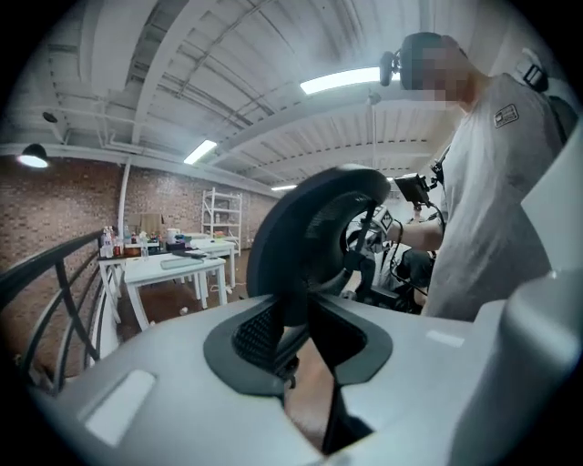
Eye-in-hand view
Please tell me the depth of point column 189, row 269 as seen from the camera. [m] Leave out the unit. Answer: 0.874
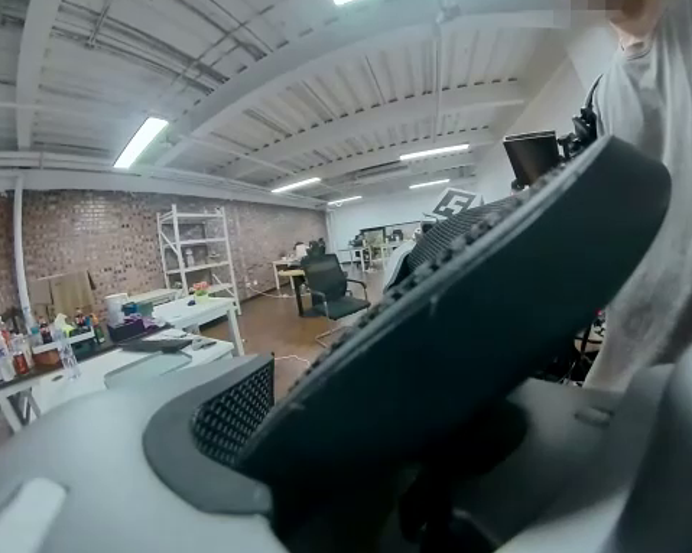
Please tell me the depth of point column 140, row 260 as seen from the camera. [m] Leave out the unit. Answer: 2.523
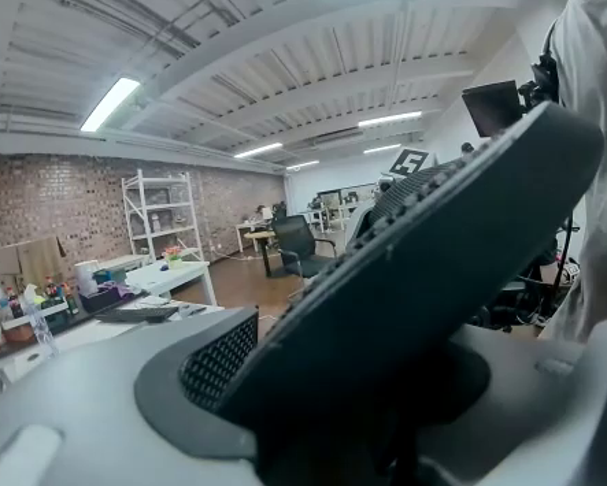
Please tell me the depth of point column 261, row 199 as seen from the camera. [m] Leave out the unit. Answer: 5.845
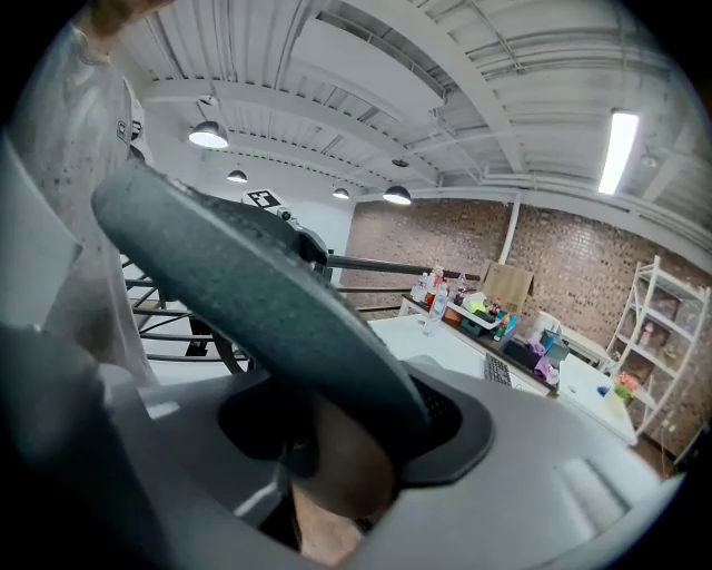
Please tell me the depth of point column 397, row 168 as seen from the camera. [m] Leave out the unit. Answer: 3.639
